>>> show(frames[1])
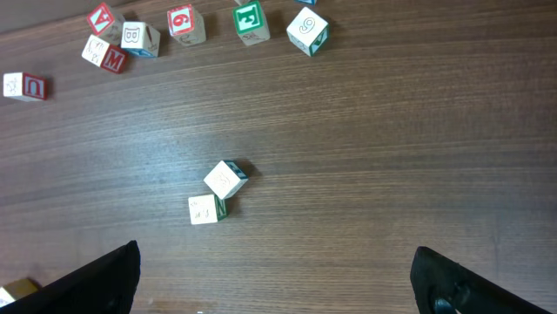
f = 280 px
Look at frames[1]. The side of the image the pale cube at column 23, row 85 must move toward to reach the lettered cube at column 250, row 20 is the right.
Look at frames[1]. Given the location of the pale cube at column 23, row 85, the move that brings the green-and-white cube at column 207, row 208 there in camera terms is 9.7 inches left, 5.6 inches up and 2.2 inches forward.
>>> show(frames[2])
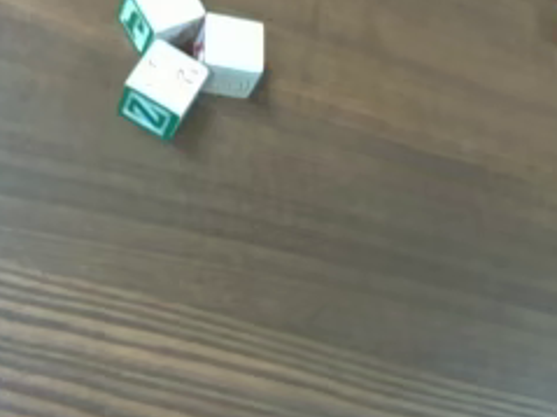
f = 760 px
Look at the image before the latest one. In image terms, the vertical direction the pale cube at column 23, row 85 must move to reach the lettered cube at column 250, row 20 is up.
